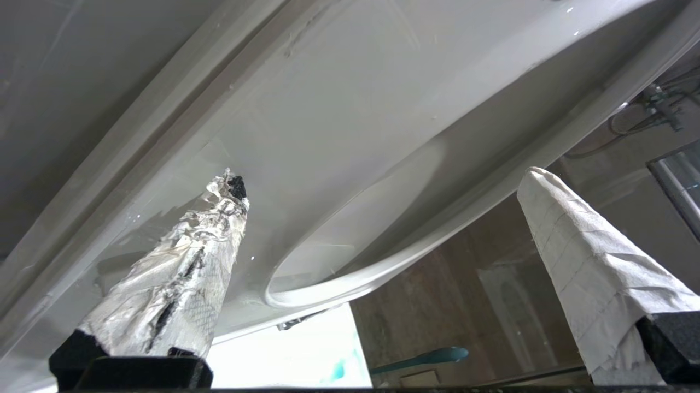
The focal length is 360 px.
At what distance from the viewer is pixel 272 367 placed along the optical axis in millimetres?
376

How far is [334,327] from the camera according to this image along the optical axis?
46.5 centimetres

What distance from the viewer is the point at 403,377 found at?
2.487 ft

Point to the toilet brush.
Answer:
(420,358)

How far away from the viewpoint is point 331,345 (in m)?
0.447

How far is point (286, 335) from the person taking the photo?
0.409 m

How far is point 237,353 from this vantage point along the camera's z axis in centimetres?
35.6

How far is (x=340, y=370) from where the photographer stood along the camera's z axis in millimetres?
439

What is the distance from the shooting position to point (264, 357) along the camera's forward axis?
374 mm
